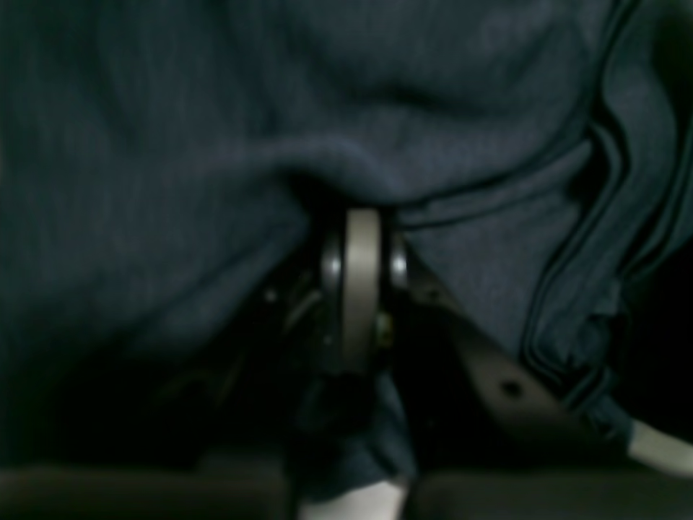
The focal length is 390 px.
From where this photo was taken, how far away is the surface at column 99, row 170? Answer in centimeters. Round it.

approx. 9 centimeters

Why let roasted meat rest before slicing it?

Resting helps the meat keep more of its juices when it is cut.

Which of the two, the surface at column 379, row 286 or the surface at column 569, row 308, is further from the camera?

the surface at column 569, row 308

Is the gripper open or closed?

It looks closed.

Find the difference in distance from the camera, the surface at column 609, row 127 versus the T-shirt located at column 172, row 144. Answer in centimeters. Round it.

approx. 3 centimeters

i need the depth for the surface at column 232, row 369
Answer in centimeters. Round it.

approx. 7 centimeters

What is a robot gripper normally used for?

It is used to grasp, hold and move objects.

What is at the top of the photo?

Dark, crumpled fabric

